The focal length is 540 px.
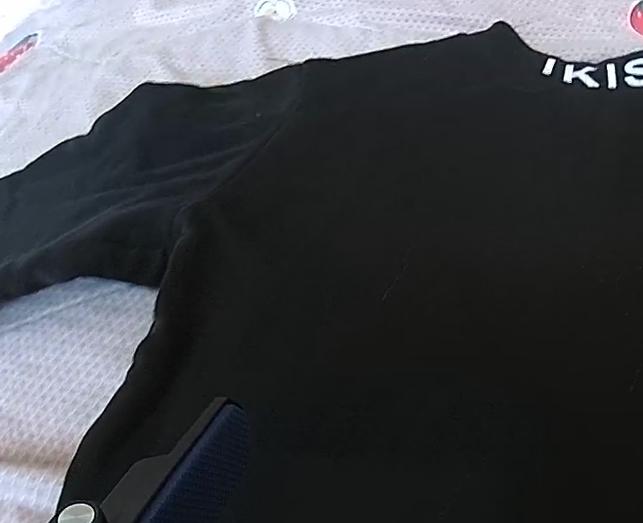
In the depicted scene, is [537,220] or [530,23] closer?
[537,220]

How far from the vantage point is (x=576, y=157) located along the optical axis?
246mm

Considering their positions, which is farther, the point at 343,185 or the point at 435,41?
the point at 435,41

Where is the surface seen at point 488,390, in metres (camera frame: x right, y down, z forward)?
(0.057, 0.045, 0.179)

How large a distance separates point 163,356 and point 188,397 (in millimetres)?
18

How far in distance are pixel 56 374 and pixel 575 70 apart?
0.335 metres

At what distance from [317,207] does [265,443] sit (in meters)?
0.109

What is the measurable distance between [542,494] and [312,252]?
129 millimetres

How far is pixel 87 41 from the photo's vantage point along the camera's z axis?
42.3 centimetres

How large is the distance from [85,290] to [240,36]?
0.228 metres

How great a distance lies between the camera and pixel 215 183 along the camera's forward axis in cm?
26.1

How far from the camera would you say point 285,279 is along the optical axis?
0.720 ft

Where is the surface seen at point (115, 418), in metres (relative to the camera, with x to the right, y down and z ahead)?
(-0.076, 0.054, 0.178)

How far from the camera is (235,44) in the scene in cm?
37.5

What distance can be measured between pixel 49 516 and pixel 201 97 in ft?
0.771

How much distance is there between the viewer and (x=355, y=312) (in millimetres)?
208

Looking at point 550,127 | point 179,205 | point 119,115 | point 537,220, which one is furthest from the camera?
point 119,115

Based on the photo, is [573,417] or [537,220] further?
[537,220]

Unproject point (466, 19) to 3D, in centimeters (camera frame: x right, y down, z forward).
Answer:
(9.9, -18.0, 36.4)

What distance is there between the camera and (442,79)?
29.9cm

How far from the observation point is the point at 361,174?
25.4cm

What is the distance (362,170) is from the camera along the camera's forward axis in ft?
0.841

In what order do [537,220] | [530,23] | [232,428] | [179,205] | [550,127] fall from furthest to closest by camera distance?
1. [530,23]
2. [550,127]
3. [179,205]
4. [537,220]
5. [232,428]
